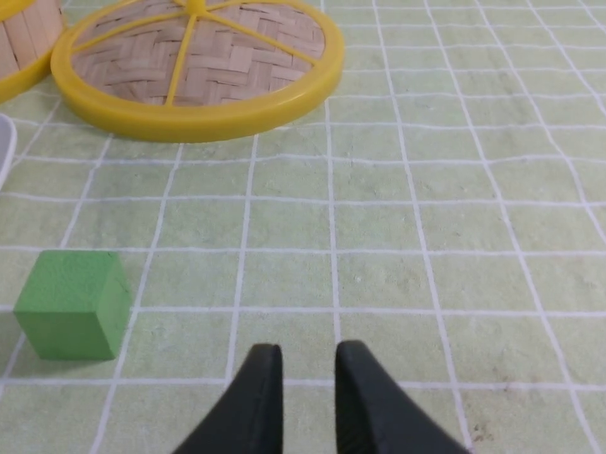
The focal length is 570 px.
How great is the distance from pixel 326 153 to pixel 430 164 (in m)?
0.067

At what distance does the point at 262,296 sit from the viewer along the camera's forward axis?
28.4cm

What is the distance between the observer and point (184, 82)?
0.394 m

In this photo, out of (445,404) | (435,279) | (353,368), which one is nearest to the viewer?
(353,368)

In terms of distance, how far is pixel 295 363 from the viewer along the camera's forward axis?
255mm

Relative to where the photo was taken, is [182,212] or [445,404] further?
[182,212]

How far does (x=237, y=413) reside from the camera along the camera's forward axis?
0.282 ft

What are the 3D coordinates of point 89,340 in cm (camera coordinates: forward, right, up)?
(24.4, -9.2, -4.9)

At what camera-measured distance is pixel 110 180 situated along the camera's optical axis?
35.2cm

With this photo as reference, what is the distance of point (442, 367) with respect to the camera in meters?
0.255

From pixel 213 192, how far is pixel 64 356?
13.2cm

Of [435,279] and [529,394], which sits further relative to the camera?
[435,279]

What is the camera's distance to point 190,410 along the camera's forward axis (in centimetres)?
23.7

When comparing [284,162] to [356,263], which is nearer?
[356,263]

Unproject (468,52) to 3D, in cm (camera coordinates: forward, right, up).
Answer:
(48.4, 13.7, 14.5)

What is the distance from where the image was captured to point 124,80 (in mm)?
399

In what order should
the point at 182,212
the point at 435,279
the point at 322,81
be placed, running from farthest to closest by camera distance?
the point at 322,81 > the point at 182,212 > the point at 435,279

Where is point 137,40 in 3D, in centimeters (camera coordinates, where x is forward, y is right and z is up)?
(42.7, -12.3, 13.9)

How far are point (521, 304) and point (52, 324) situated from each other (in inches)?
8.52

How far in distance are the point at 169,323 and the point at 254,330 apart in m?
0.041

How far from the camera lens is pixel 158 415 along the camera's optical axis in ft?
0.771

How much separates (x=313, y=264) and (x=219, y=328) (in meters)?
0.062

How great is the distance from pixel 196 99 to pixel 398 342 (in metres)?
0.218
